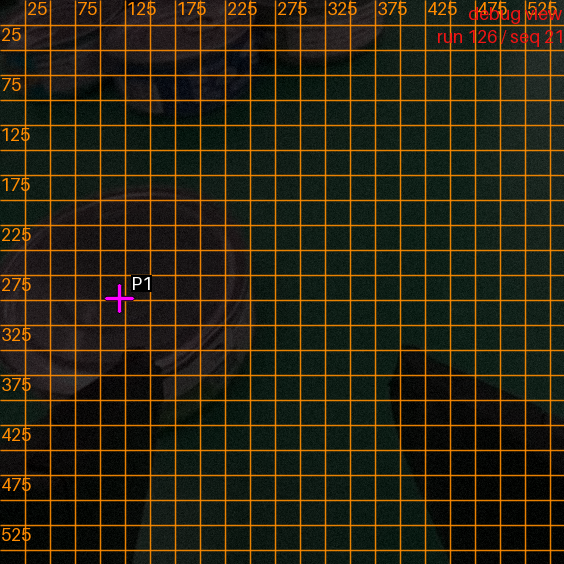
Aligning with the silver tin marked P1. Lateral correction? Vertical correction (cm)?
4.2 centimeters left, 0.2 centimeters up

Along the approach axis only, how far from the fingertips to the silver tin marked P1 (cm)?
4.1 centimeters

